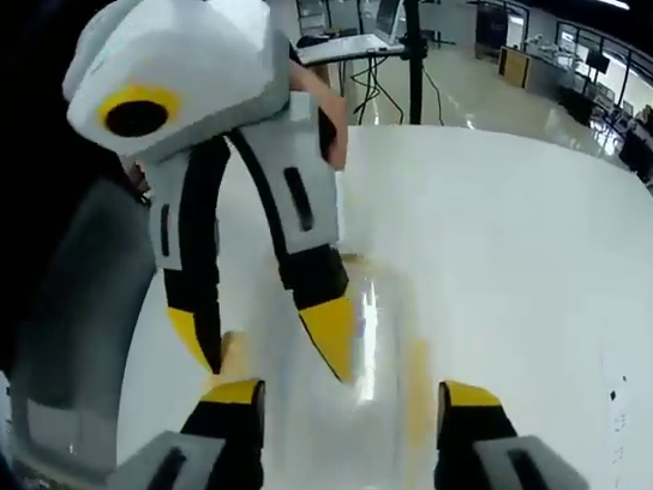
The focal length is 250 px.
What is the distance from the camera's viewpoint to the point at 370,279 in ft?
0.804

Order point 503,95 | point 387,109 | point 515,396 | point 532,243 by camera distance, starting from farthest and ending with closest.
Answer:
point 503,95 → point 387,109 → point 532,243 → point 515,396

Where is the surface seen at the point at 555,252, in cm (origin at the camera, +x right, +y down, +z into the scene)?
(28.4, 0.4, 22.0)

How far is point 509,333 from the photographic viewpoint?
0.182 m

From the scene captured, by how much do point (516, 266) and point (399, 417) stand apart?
0.203 m

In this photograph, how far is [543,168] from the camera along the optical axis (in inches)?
12.64

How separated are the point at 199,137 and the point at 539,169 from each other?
0.498 meters

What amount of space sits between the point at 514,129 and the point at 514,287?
2.704 meters

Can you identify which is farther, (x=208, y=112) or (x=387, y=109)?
(x=387, y=109)

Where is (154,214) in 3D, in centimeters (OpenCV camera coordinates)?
(-8.9, -1.7, 10.7)

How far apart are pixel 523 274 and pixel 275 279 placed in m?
0.275

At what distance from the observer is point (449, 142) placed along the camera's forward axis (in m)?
0.388

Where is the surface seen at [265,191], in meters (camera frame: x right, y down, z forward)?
(-0.025, -0.022, 0.099)

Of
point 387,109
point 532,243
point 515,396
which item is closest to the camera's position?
point 515,396

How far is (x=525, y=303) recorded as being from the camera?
195mm

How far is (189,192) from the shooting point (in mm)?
109

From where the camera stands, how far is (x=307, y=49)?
535 millimetres

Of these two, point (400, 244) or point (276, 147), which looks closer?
point (276, 147)

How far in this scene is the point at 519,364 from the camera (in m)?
0.161

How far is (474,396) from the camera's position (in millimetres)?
71

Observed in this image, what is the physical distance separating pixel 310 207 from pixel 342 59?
499 mm

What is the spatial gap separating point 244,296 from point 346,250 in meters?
0.121

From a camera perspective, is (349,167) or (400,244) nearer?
(400,244)
